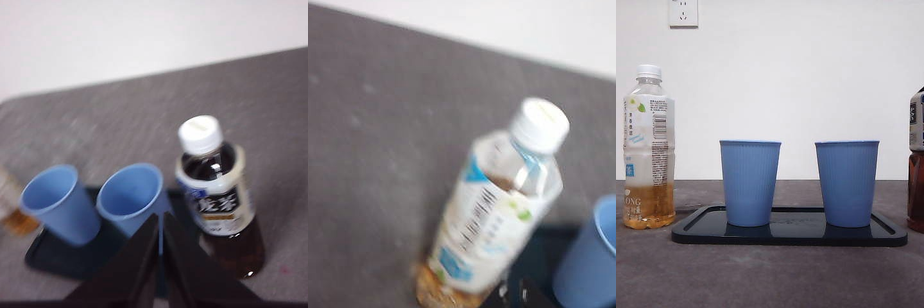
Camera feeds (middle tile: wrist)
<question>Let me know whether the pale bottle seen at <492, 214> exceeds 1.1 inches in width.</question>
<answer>yep</answer>
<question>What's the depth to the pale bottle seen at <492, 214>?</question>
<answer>10.4 inches</answer>
